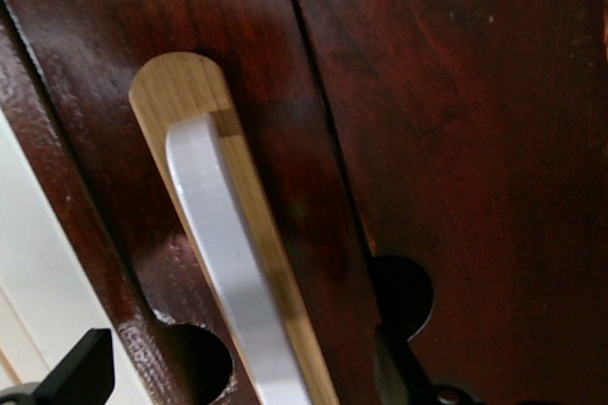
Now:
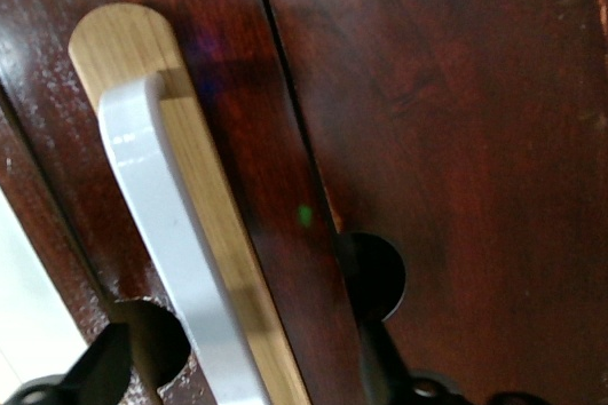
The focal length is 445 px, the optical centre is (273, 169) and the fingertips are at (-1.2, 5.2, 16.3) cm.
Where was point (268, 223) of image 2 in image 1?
[306, 248]
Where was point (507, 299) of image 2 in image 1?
[527, 313]
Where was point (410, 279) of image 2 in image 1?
[438, 297]
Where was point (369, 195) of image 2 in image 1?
[400, 220]
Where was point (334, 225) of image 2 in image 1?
[369, 249]
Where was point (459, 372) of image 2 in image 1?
[482, 382]
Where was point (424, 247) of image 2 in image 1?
[450, 267]
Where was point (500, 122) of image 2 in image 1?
[519, 151]
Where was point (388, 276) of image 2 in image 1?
[417, 294]
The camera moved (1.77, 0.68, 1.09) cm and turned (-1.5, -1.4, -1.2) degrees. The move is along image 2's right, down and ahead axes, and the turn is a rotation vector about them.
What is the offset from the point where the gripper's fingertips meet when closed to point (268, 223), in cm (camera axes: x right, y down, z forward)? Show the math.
Same point in image 1: (306, 248)
Lens distortion: small
Corrected for the turn = (306, 248) rotated by (1.5, 1.4, 1.2) degrees = (315, 237)
Shift in x = 315 − 268 = 47 px
Pixels from centre = 315 − 273 = 42 px
Depth = (focal length × move right − pixels from centre × move ahead) / shift = (445 × 1.77 − 42 × 1.09) / 47 = (787.65 − 45.78) / 47 = 741.87 / 47 = 15.8 cm
Right of the camera = (x − centre x) × depth / focal length = (268 − 273) × 15.8 / 445 = -0.2 cm
Down from the camera = (y − centre y) × depth / focal length = (223 − 169) × 15.8 / 445 = 1.9 cm
Offset = (right, down, depth) − fingertips = (-0.2, 1.9, 15.8) − (-1.2, 5.2, 16.3) = (1.0, -3.3, -0.5) cm
Between the fingers? no
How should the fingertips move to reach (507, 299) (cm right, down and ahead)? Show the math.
Same point in image 1: (527, 313)
Lens distortion: small
Corrected for the turn = (527, 313) rotated by (1.5, 1.4, 1.2) degrees = (536, 308)
Shift in x = 536 − 507 = 29 px
Pixels from centre = 536 − 273 = 263 px
Depth = (focal length × move right − pixels from centre × move ahead) / shift = (445 × 1.77 − 263 × 1.09) / 29 = (787.65 − 286.67) / 29 = 500.98 / 29 = 17.3 cm
Right of the camera = (x − centre x) × depth / focal length = (507 − 273) × 17.3 / 445 = 9.1 cm
Down from the camera = (y − centre y) × depth / focal length = (299 − 169) × 17.3 / 445 = 5.1 cm
Offset = (right, down, depth) − fingertips = (9.1, 5.1, 17.3) − (-1.2, 5.2, 16.3) = (10.3, -0.1, 1.0) cm
Between the fingers? no
